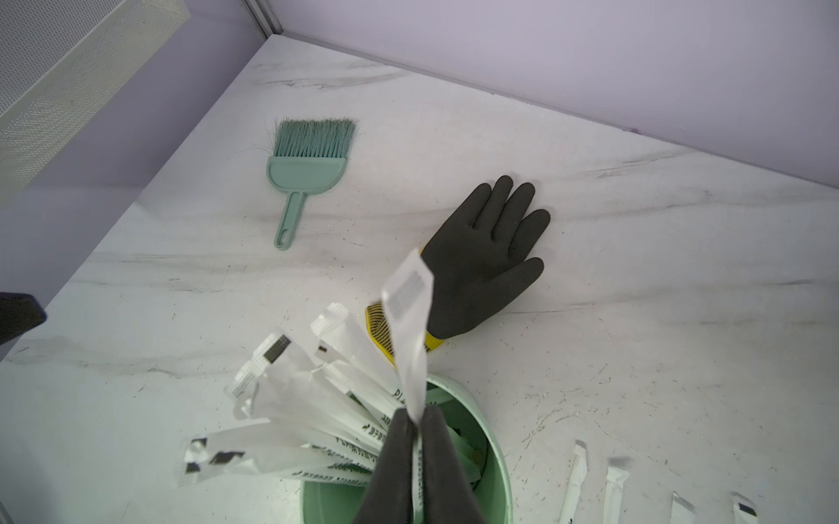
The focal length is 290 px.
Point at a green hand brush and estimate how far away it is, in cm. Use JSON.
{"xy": [307, 164], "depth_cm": 41.7}
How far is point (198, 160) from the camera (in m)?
0.466
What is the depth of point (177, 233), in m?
0.422
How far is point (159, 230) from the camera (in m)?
0.430
